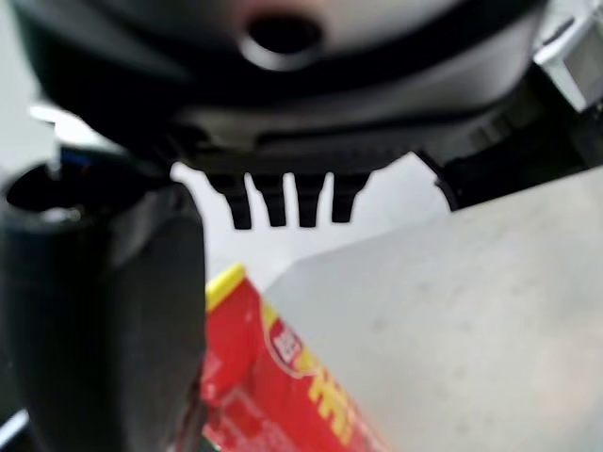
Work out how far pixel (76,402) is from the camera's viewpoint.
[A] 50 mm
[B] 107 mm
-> [A]
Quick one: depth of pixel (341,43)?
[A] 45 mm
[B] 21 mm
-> [A]
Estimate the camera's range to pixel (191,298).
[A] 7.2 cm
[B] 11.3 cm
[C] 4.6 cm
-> [A]
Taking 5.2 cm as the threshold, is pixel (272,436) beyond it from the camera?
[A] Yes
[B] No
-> [A]
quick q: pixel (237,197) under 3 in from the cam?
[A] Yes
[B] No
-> [B]
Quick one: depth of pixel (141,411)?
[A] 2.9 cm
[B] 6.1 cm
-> [B]
